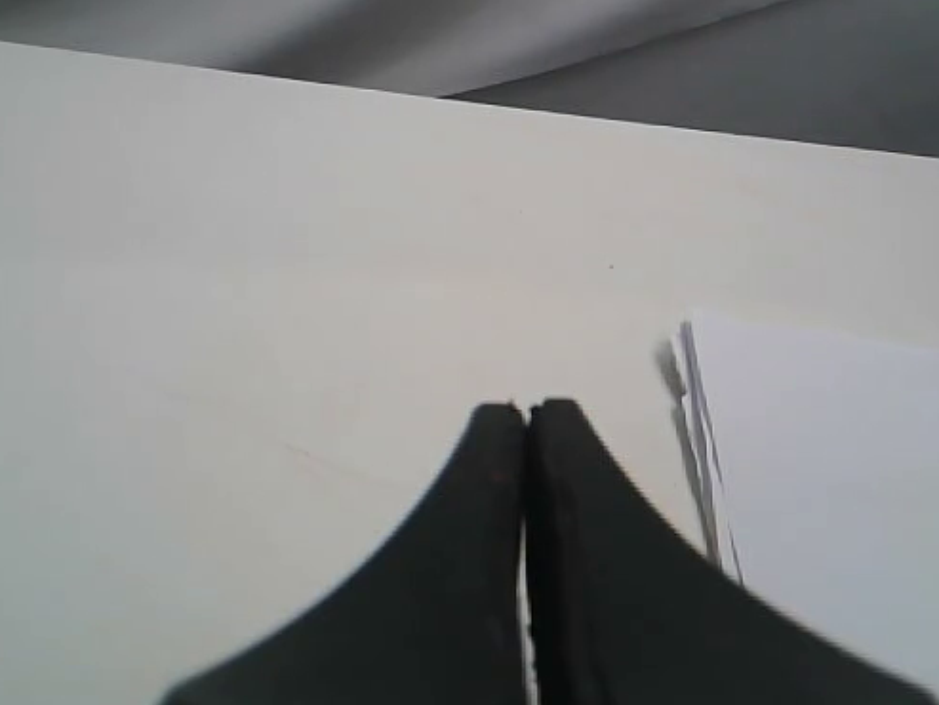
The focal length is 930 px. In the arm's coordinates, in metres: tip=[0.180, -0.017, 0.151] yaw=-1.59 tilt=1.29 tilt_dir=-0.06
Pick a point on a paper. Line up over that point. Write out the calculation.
Paper: at (922, 530)
Going straight down, the gripper lands: below the picture
Error right in the picture ≈ 0.185 m
Error up in the picture ≈ 0.156 m
Picture right, in the arm's axes = (cos(yaw), sin(yaw)) = (cos(-1.59), sin(-1.59)) = (-0.019, -1.000)
Picture up, in the arm's axes = (-sin(yaw), cos(yaw)) = (1.000, -0.019)
Move = error right · picture right + error up · picture up = 0.185 · (-0.019, -1.000) + 0.156 · (1.000, -0.019) = (0.152, -0.188) m
New position = tip + move = (0.180, -0.017) + (0.152, -0.188) = (0.332, -0.205) m
Distance to move = √(0.152² + (-0.188)²) = 0.242 m
Lined up already (within 0.02 m)? 0.242 ≥ 0.02, so no
